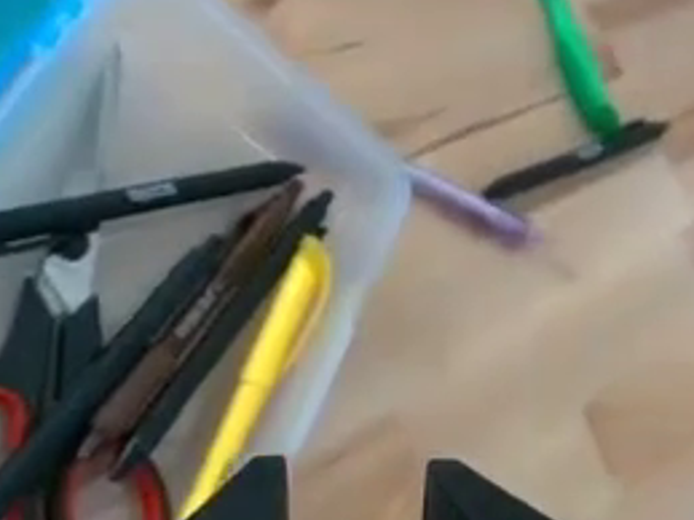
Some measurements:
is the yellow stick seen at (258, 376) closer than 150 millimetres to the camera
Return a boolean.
false
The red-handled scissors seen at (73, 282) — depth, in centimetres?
28.7 centimetres
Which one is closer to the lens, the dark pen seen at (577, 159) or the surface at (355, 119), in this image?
the surface at (355, 119)
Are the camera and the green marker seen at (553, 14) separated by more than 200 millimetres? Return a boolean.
true
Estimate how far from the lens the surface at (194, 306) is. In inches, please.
12.0 inches
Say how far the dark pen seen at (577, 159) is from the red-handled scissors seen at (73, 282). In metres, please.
0.263 metres
